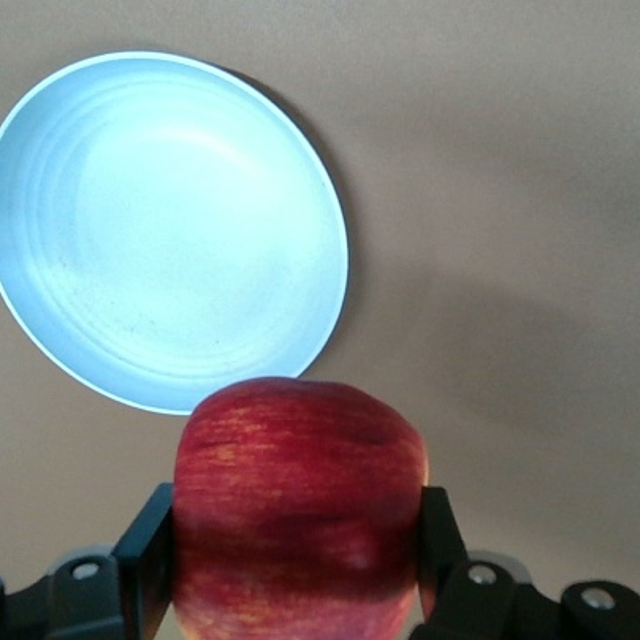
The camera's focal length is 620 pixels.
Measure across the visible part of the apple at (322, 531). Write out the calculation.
Actual size ≈ 5.5 cm
Endpoints: (175, 517), (414, 541)
Apparent size = √((414 - 175)² + (541 - 517)²) = 240 px
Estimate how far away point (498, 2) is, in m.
0.284
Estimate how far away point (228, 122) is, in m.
0.311
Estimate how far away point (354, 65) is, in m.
0.301
